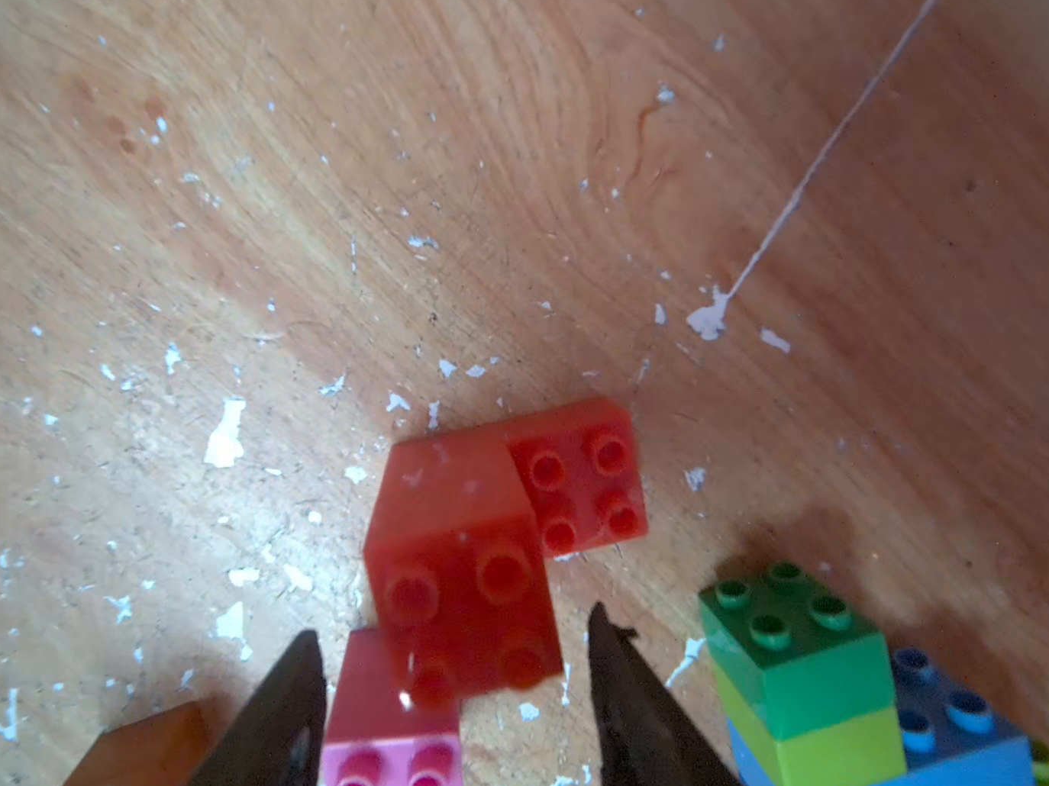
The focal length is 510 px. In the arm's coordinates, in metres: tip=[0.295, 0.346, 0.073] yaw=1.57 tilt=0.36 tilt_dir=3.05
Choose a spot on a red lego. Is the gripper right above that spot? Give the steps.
Red lego: pixel (455, 558)
Spot straight below the gripper: (462, 660)
Offset right in the image ≈ -0.001 m
Offset up in the image ≈ 0.019 m
Image right, in the arm's axes = (cos(yaw), sin(yaw)) = (cos(1.57), sin(1.57)) = (0.001, 1.000)
Image up, in the arm's axes = (-sin(yaw), cos(yaw)) = (-1.000, 0.001)
Move = offset right × image right + offset up × image up = -0.001 × (0.001, 1.000) + 0.019 × (-1.000, 0.001) = (-0.019, -0.001) m
New position = tip + move = (0.295, 0.346) + (-0.019, -0.001) = (0.276, 0.345) m
Length of the move = √((-0.019)² + (-0.001)²) = 0.019 m
Lined up (within 0.02 m)? 0.019 < 0.02, so yes
